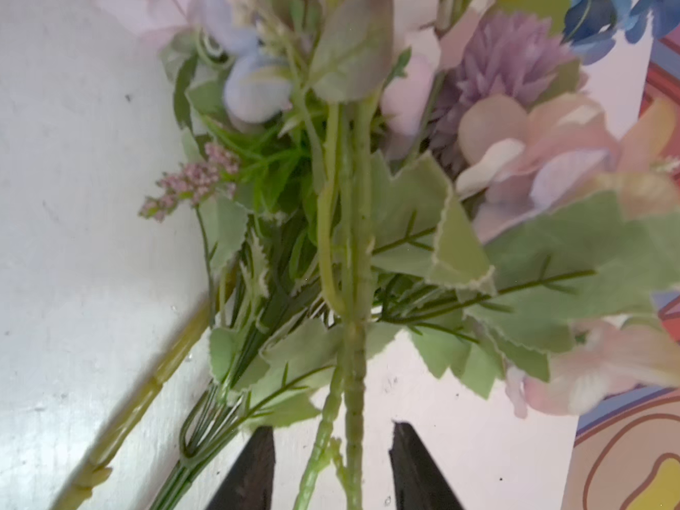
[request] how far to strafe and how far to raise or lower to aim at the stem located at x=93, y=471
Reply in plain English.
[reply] 8.9 centimeters to the left and 4.0 centimeters down, then it's aligned.
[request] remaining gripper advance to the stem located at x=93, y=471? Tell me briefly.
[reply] 1.9 centimeters forward.
